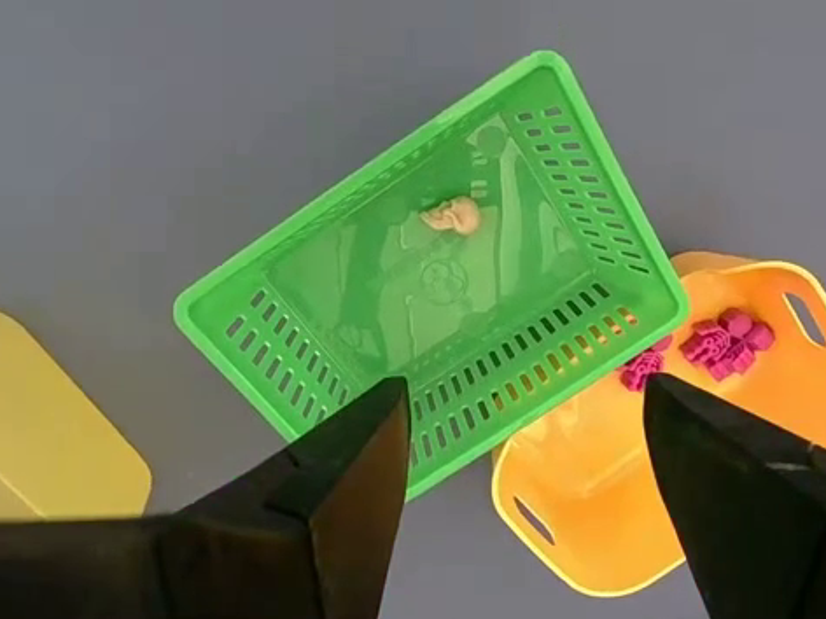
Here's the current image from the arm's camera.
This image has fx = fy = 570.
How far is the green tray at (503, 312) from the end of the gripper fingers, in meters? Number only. 0.154
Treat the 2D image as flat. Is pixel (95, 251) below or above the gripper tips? above
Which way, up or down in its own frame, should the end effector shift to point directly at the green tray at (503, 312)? down
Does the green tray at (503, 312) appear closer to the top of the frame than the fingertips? yes
